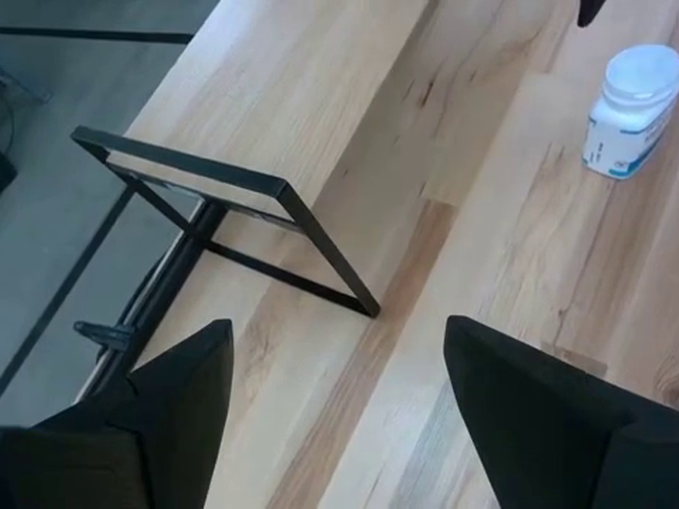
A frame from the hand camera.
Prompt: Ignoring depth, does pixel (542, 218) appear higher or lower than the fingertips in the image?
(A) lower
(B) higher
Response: B

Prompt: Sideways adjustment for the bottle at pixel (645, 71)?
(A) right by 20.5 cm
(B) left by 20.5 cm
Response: A

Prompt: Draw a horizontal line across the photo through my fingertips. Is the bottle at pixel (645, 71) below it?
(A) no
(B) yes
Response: A

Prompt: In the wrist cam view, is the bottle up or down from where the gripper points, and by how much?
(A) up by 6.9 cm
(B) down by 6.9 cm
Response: A

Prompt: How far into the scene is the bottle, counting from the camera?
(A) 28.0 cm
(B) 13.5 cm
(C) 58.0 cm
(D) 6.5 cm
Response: A

